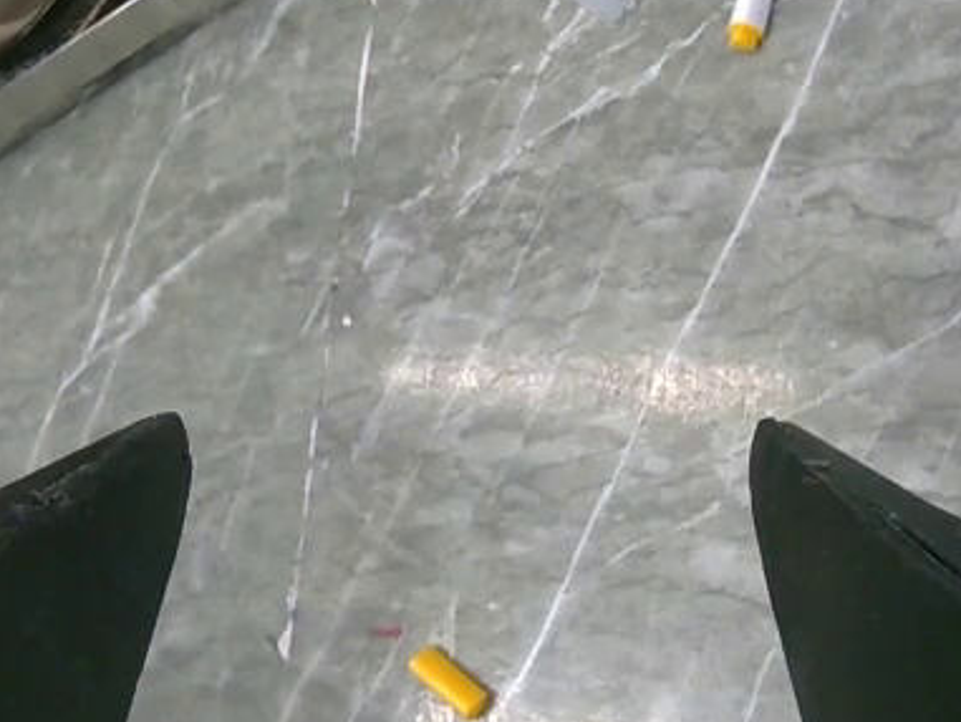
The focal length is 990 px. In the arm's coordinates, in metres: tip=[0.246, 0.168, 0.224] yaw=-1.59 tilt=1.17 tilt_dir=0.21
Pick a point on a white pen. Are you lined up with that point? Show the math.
White pen: at (750, 13)
Going straight down, the gripper lands at: (787, 509)
Error right in the picture ~ 0.001 m
Error up in the picture ~ 0.180 m
Picture right, in the arm's axes = (cos(yaw), sin(yaw)) = (cos(-1.59), sin(-1.59)) = (-0.019, -1.000)
Picture up, in the arm's axes = (-sin(yaw), cos(yaw)) = (1.000, -0.019)
Move = error right * picture right + error up * picture up = 0.001 * (-0.019, -1.000) + 0.180 * (1.000, -0.019) = (0.180, -0.004) m
New position = tip + move = (0.246, 0.168) + (0.180, -0.004) = (0.426, 0.164) m
Length of the move = sqrt(0.180**2 + (-0.004)**2) = 0.180 m
Lined up (within 0.02 m)? 0.180 >= 0.02, so no
